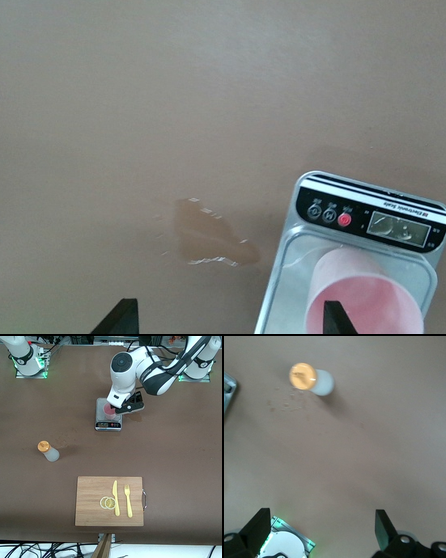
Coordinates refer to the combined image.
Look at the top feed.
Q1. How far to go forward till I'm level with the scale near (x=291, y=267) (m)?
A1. 0.133m

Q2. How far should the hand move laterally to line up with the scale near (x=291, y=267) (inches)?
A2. 1.9in to the right

